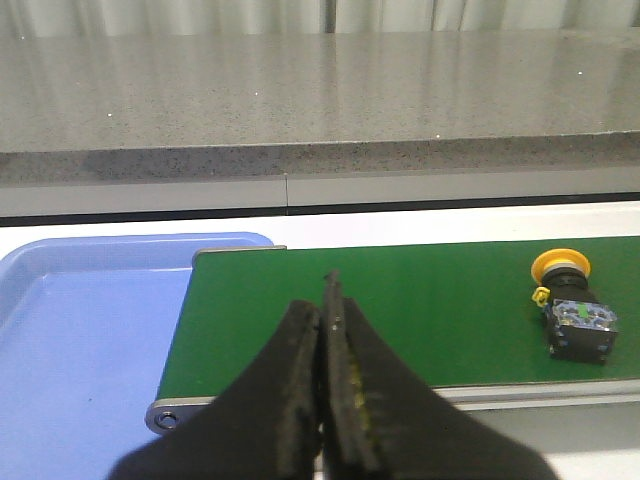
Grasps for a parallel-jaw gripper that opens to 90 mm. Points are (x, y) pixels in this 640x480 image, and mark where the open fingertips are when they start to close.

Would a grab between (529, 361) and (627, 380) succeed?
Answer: No

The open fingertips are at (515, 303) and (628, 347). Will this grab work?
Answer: Yes

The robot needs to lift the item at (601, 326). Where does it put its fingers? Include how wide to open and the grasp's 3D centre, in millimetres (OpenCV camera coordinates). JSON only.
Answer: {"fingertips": [[523, 315], [603, 295]], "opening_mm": 67, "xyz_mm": [168, 59, 344]}

